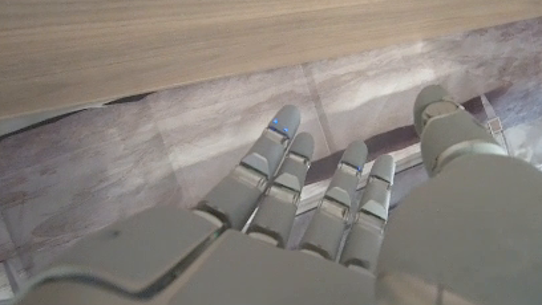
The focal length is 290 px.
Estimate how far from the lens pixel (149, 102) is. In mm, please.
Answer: ~478 mm
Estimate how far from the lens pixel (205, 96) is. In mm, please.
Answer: ~482 mm
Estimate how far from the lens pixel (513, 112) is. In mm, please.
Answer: ~493 mm
